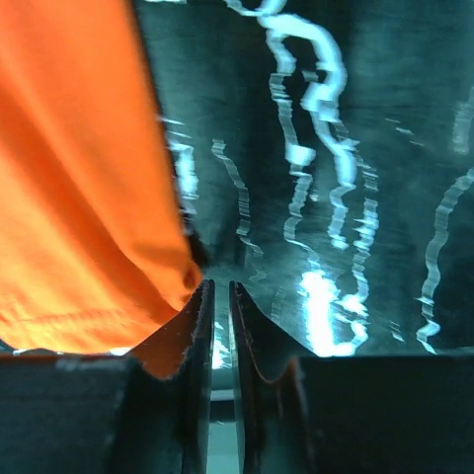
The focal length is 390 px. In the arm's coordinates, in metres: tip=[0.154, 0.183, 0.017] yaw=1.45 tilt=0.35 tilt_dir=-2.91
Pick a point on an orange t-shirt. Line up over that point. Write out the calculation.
Orange t-shirt: pixel (44, 236)
Where the gripper would land: (224, 275)
Gap right in the image ≈ -0.062 m
Gap up in the image ≈ 0.024 m
Image right, in the arm's axes = (cos(yaw), sin(yaw)) = (cos(1.45), sin(1.45)) = (0.121, 0.993)
Image up, in the arm's axes = (-sin(yaw), cos(yaw)) = (-0.993, 0.121)
Move = gap right * image right + gap up * image up = -0.062 * (0.121, 0.993) + 0.024 * (-0.993, 0.121) = (-0.031, -0.059) m
Target = tip + move = (0.154, 0.183) + (-0.031, -0.059) = (0.123, 0.124) m
Distance to move = sqrt((-0.031)^2 + (-0.059)^2) = 0.067 m
Already lined up (within 0.02 m)? 0.067 >= 0.02, so no
